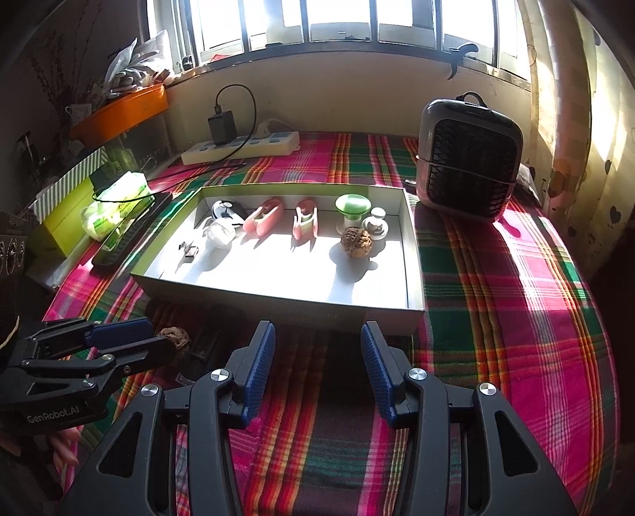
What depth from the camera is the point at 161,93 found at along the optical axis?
386 mm

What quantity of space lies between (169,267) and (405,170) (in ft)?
1.158

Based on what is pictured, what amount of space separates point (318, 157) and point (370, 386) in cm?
36.6

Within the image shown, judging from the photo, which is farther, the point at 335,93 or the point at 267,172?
the point at 335,93

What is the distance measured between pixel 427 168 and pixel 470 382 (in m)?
0.210

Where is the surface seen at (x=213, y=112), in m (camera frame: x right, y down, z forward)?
(-0.252, -0.381, 0.481)

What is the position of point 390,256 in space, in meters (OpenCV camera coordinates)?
(0.069, -0.009, 0.217)

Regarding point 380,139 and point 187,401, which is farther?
point 380,139

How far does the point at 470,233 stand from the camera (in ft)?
0.769

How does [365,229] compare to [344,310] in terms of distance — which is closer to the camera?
[344,310]

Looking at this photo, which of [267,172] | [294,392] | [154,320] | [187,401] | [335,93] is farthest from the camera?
[335,93]

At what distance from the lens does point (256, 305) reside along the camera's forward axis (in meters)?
0.162

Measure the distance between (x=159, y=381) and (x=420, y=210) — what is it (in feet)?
1.035

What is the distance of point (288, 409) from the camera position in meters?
0.136

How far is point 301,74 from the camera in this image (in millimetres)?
402

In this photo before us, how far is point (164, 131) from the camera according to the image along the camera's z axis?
48.1 centimetres

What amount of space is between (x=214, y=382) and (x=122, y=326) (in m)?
0.126

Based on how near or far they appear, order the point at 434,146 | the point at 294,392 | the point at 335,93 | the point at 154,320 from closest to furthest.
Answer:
the point at 294,392 < the point at 154,320 < the point at 434,146 < the point at 335,93

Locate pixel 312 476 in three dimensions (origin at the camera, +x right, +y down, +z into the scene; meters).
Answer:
(-0.001, 0.124, 0.104)

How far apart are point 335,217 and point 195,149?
40.4 cm

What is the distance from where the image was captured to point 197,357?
0.141 m

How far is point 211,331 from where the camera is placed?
0.510ft

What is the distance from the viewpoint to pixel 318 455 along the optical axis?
0.114 meters
